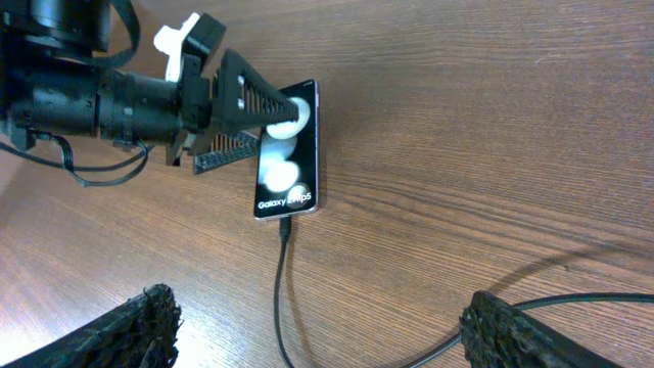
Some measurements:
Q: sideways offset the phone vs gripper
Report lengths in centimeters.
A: left 3.9
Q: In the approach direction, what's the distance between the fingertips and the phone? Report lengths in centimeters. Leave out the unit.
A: 24.7
